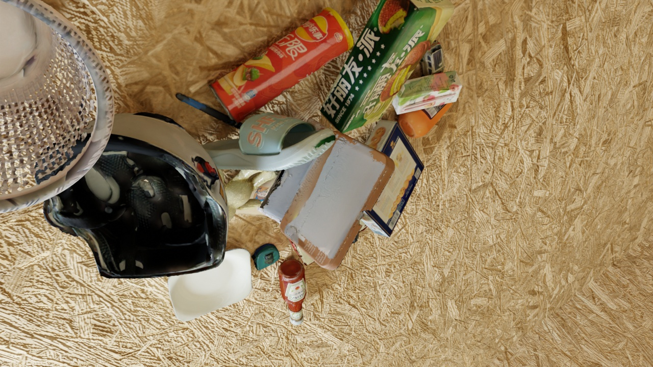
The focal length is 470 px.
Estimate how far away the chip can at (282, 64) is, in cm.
69.6
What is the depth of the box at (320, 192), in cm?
73.5
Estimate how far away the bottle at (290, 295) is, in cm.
107.8
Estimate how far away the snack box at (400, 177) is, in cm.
95.0
